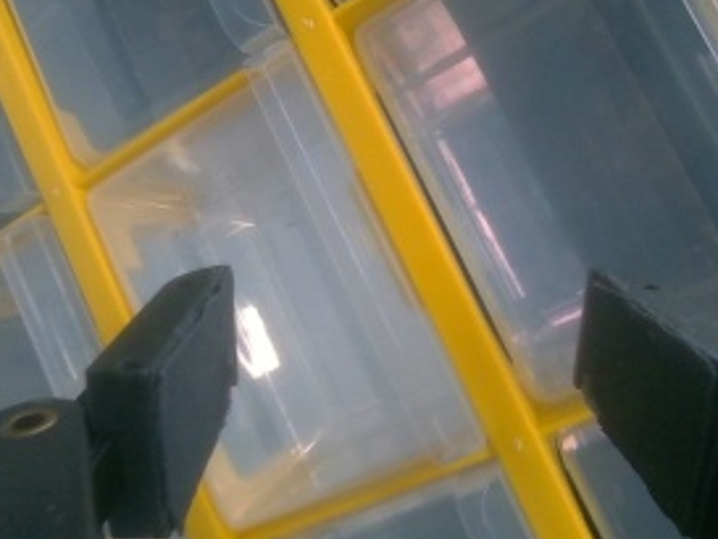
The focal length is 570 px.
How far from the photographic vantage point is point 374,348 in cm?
15.4

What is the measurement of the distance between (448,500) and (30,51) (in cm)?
19.1

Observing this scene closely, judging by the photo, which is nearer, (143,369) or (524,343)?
(143,369)

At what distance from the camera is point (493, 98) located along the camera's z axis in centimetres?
15.6

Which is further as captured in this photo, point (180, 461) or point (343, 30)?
point (343, 30)

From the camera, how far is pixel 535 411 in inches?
5.82

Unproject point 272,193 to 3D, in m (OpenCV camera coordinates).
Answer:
(-0.025, -0.022, 0.166)

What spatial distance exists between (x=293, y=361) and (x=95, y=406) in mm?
99

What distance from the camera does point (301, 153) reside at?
152mm

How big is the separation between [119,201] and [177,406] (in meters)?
0.122

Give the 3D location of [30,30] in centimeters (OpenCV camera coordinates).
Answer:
(-11.0, -8.0, 18.8)

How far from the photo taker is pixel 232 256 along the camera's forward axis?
171mm

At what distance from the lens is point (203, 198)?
173 millimetres

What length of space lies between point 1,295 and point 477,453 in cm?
16.5

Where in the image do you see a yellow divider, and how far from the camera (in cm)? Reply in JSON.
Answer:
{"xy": [416, 251], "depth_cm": 14.8}

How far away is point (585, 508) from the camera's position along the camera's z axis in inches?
5.78

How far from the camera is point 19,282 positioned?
0.574ft
